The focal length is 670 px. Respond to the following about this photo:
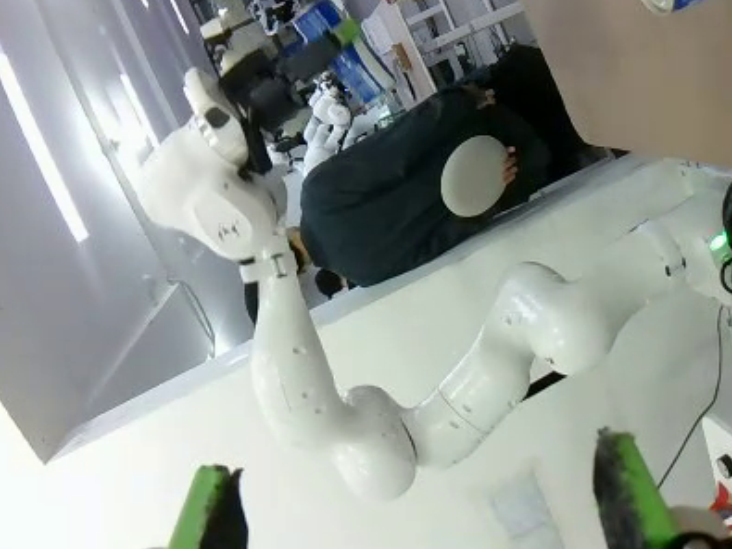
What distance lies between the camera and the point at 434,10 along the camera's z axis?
4.309 metres

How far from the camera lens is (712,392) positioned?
1.603m

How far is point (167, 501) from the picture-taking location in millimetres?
1794

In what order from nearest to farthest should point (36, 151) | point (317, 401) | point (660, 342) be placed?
1. point (317, 401)
2. point (660, 342)
3. point (36, 151)

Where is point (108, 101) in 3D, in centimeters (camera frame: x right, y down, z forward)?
(-183.9, -121.9, 437.4)

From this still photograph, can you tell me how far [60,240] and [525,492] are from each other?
2.373 m

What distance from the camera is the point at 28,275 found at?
8.220ft

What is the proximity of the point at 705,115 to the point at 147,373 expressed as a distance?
9.432 feet

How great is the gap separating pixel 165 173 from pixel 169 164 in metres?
0.012

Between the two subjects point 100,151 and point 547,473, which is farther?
point 100,151

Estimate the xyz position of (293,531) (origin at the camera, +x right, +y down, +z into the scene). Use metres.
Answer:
(-0.204, 0.691, 1.700)

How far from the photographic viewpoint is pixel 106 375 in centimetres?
268.9

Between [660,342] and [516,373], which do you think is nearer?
[516,373]

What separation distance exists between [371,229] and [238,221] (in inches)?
36.75

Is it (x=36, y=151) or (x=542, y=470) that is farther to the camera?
(x=36, y=151)

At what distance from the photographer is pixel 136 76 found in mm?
5167

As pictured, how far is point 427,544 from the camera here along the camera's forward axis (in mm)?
1710

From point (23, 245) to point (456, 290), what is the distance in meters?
1.918

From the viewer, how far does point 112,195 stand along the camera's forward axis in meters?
3.876

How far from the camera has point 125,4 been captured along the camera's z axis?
536.4 centimetres

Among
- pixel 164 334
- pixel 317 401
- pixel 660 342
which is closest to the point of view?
pixel 317 401

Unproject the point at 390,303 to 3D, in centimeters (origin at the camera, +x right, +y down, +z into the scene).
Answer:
(6.1, 7.3, 169.0)

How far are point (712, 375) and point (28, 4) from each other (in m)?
4.487
